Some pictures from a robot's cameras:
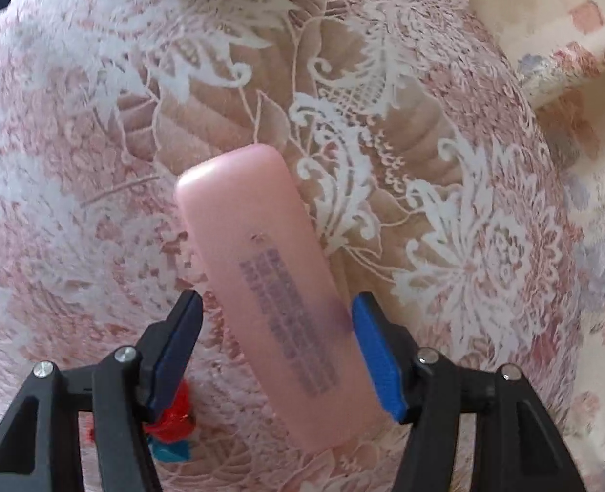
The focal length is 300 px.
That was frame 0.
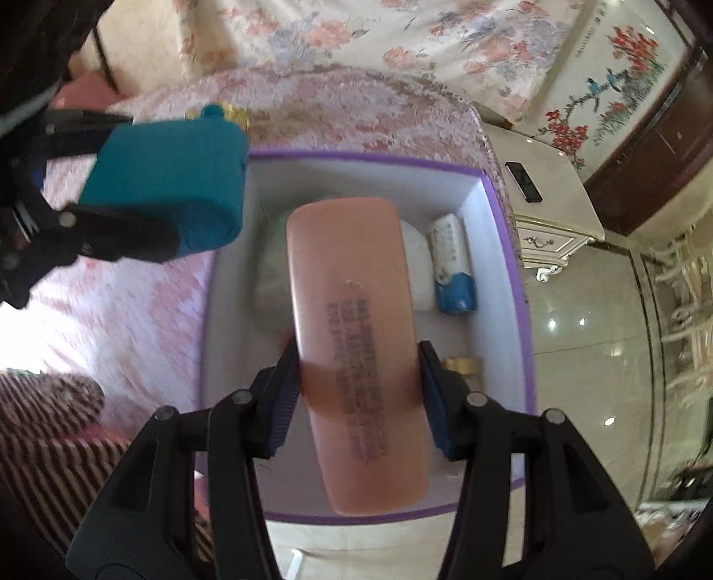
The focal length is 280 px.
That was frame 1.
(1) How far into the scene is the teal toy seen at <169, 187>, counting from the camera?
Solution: About 0.078 metres.
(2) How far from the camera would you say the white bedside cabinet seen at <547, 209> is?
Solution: About 0.714 metres.
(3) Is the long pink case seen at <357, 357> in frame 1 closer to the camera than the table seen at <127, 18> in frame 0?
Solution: Yes.
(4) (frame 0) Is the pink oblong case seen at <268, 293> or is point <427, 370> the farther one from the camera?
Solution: The pink oblong case seen at <268, 293>.
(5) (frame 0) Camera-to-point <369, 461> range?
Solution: About 0.155 metres.
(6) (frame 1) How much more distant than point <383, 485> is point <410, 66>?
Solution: About 0.557 metres.
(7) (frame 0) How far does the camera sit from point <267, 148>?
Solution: About 0.117 metres.
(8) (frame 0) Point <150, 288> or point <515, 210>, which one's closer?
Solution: Point <150, 288>.
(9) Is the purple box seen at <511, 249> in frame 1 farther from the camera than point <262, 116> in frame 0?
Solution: Yes.
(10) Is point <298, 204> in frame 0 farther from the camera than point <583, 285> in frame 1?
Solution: No.
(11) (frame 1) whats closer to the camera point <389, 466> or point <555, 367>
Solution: Point <389, 466>.
